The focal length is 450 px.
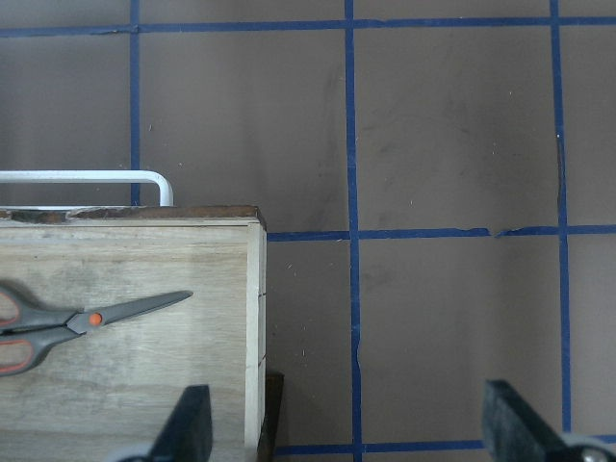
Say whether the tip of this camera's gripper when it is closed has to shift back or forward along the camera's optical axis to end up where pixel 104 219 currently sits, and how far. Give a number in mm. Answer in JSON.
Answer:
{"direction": "forward", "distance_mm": 163}

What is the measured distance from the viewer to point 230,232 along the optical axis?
362 mm

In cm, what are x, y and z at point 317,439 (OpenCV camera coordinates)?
(0.9, 23.2, 50.0)

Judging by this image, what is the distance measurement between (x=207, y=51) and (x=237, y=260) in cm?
26.1

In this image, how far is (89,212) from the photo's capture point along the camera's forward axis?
0.325 meters

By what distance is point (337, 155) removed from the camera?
50.4 cm

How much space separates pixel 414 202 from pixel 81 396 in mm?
377

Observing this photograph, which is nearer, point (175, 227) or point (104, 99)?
point (175, 227)

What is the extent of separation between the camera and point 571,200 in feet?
1.665

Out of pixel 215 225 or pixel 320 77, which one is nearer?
pixel 215 225

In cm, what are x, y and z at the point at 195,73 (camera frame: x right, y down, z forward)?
(-12.7, -17.9, 50.2)

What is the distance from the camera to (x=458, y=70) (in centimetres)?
50.6

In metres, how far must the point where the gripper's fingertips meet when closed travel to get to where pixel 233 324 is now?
0.234

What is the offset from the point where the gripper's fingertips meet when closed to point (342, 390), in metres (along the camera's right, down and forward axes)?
(0.025, 0.119, 0.341)

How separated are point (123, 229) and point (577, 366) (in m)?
0.499

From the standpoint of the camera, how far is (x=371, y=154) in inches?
19.86

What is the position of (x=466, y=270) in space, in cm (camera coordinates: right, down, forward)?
(17.7, 4.3, 50.5)

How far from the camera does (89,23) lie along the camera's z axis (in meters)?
0.500

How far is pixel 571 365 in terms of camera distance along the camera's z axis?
50.5 centimetres

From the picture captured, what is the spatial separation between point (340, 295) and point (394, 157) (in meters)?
0.168

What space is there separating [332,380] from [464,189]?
0.262 metres

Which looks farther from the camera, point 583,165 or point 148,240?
point 583,165

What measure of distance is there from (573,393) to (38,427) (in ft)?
1.779

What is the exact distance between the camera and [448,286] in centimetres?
50.4

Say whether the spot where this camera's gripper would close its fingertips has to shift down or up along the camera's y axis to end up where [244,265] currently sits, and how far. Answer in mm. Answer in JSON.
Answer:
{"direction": "up", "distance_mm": 30}
